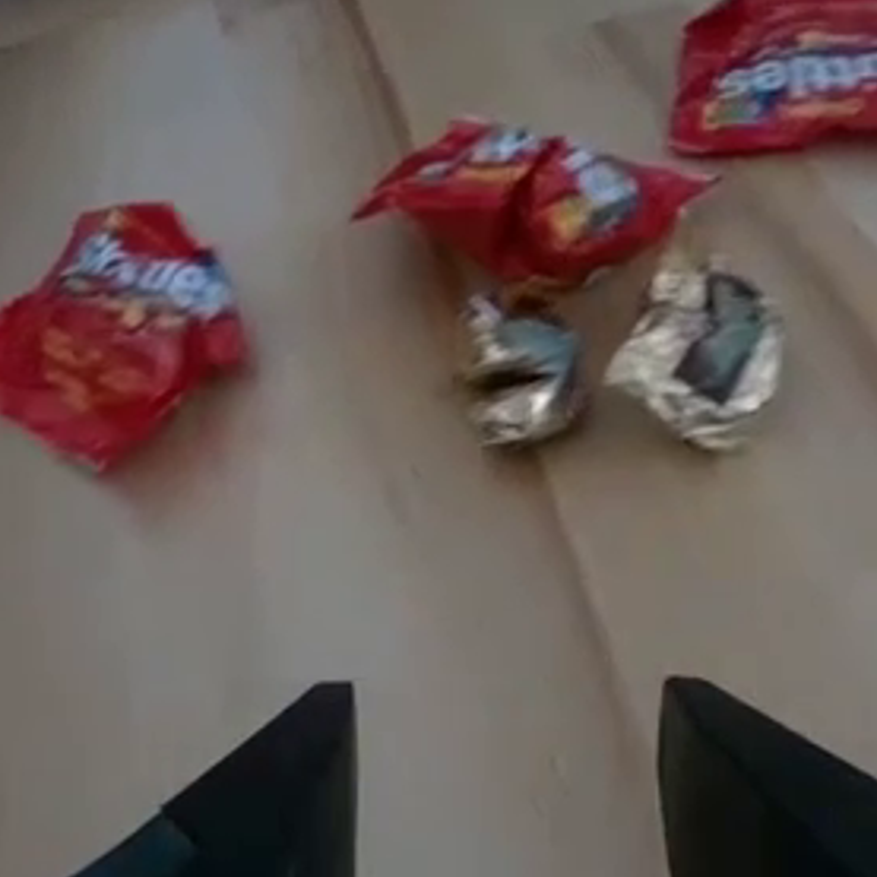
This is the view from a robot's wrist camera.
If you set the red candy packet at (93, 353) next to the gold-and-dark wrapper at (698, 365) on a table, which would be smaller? The gold-and-dark wrapper
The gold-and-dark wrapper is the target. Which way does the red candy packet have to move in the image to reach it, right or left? Right
